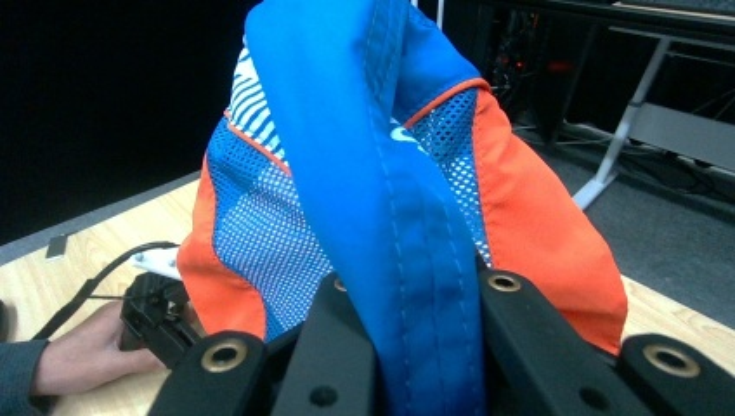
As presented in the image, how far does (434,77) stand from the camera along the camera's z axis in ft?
0.365

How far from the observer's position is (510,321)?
65 mm

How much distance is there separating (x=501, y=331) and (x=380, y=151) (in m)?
0.038

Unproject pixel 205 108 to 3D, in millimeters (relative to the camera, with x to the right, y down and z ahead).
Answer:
(-645, -405, 1507)

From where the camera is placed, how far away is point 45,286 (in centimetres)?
49.5

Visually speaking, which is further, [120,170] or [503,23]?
[503,23]

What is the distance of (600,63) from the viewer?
1869 mm

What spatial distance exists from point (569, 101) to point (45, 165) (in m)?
2.088

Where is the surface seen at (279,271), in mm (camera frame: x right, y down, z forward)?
(-27, 20, 119)

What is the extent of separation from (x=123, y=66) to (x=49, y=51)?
7.59 inches

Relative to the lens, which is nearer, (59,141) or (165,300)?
(165,300)

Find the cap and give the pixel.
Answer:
(382, 174)

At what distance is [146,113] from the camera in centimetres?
137.1

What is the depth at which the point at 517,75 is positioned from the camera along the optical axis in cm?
193.4

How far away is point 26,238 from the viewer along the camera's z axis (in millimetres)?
1268

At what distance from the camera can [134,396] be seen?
0.384 metres

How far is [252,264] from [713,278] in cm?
168.7

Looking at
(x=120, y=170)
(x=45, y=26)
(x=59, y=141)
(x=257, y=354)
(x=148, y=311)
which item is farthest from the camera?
(x=120, y=170)
